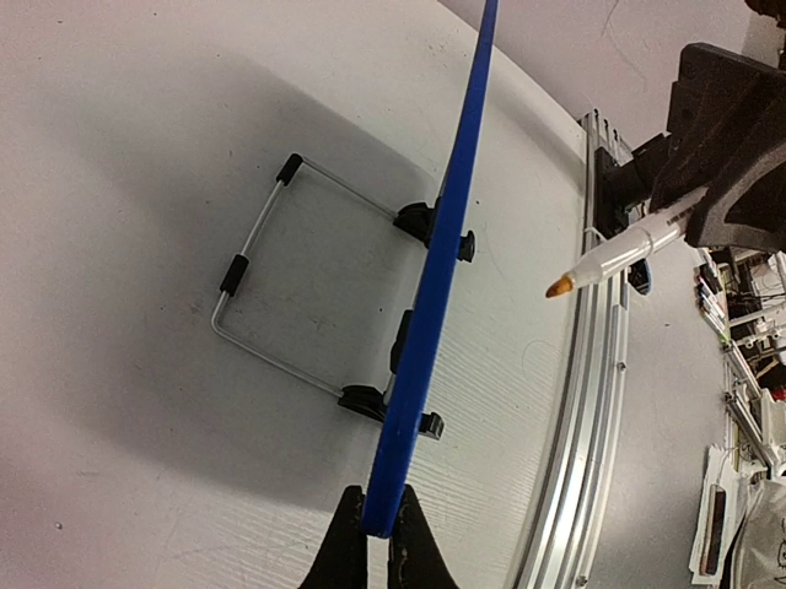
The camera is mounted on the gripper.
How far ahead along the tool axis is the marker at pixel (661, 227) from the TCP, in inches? 1.2 in
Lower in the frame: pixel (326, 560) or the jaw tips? pixel (326, 560)
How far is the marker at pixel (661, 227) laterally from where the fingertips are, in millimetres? right by 74 mm
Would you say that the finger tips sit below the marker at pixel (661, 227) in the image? yes
